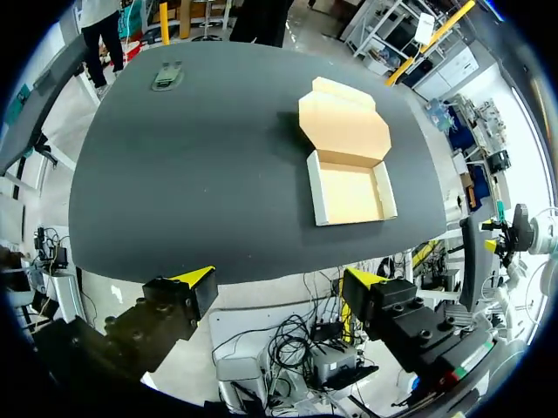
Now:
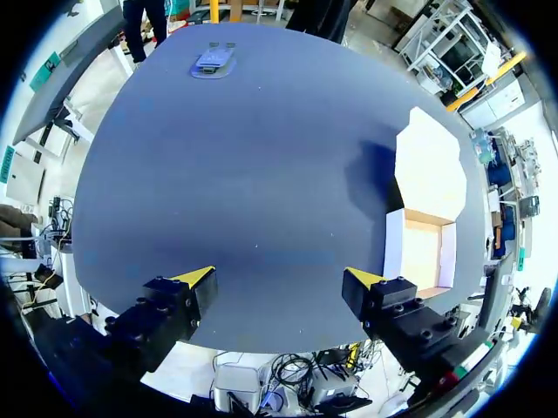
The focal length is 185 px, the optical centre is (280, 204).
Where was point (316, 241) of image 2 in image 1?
[249, 183]
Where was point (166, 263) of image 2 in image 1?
[144, 217]
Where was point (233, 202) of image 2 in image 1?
[187, 166]
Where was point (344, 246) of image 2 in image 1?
[272, 185]
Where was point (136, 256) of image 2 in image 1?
[122, 219]
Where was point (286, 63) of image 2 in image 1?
[220, 69]
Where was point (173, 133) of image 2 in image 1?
[144, 131]
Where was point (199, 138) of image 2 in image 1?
[162, 131]
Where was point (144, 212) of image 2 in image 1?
[127, 186]
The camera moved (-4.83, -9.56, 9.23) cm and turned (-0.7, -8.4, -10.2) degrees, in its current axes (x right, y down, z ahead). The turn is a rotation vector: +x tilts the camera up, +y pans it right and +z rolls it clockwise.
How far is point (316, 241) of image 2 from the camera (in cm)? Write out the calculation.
In image 1: (249, 183)
Lens distortion: small
With the camera's turn undone = (249, 183) rotated by (0.7, 8.4, 10.2) degrees = (281, 178)
Disparity in y = 178 - 241 = -63 px
Pixels from centre = 178 - 204 = -26 px
Depth = (focal length · move down - pixels from centre · move ahead) / disparity = (185 · (-9.56) - (-26) · 9.23) / (-63) = (-1768.6 - (-239.98)) / (-63) = -1528.62 / (-63) = 24.3 cm
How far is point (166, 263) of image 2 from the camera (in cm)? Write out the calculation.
In image 1: (144, 217)
Lens distortion: too large to triangulate
Estimated depth ≈ 19.8 cm
